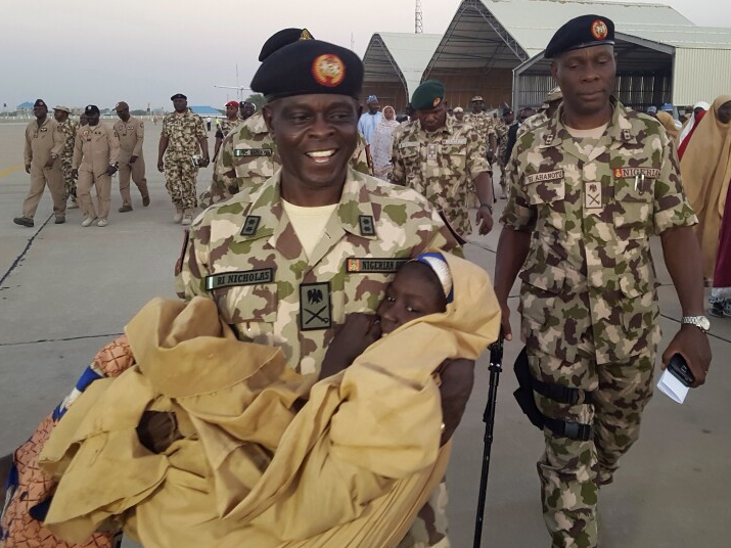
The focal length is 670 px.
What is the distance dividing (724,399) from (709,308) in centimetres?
192

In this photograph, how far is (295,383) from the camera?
1648 mm

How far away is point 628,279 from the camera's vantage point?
2391 millimetres

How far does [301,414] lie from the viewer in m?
1.40

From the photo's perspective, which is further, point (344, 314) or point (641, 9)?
point (641, 9)

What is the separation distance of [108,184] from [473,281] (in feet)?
32.3

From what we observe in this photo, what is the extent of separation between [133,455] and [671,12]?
1624 inches

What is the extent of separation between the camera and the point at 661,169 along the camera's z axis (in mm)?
2374

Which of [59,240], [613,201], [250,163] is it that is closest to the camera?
[613,201]

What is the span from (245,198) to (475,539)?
1.34 meters

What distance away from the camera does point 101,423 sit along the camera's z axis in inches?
59.3

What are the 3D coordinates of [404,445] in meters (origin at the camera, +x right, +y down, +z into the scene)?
(0.08, 0.33, 1.33)

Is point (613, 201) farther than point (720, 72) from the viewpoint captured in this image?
No

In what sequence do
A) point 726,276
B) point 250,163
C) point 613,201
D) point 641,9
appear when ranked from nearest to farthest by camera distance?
point 613,201 → point 250,163 → point 726,276 → point 641,9

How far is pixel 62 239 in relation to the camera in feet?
29.8

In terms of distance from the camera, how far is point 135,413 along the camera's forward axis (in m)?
1.51

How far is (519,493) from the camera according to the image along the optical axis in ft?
10.4

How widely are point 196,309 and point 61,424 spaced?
1.37ft

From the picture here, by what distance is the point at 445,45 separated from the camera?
3497cm

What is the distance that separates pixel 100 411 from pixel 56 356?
12.1ft

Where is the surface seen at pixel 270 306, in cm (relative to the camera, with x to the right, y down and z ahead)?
(-25, 8, 177)

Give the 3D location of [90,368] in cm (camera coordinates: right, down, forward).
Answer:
(-68, 23, 166)

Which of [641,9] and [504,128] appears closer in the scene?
[504,128]
